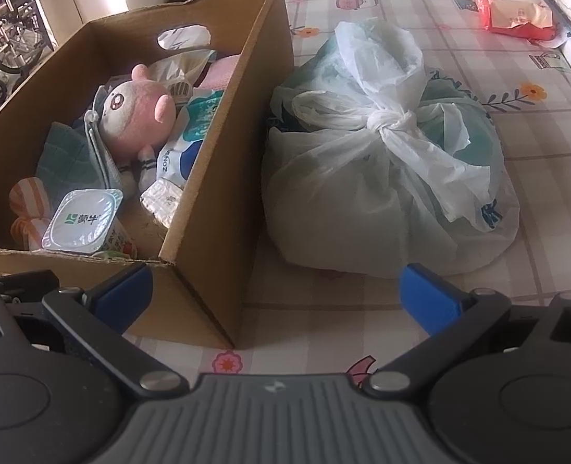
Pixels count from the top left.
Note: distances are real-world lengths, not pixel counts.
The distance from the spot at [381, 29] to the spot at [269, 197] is 19cm.
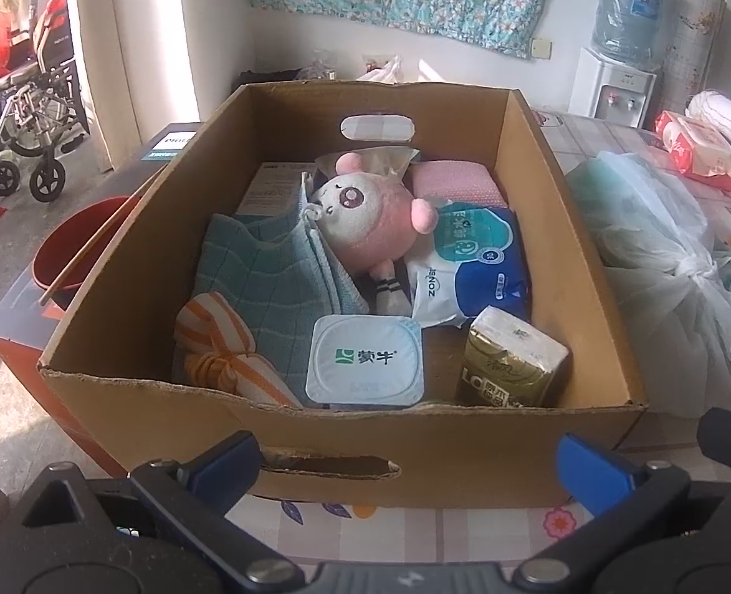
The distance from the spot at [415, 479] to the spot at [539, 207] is 22cm.
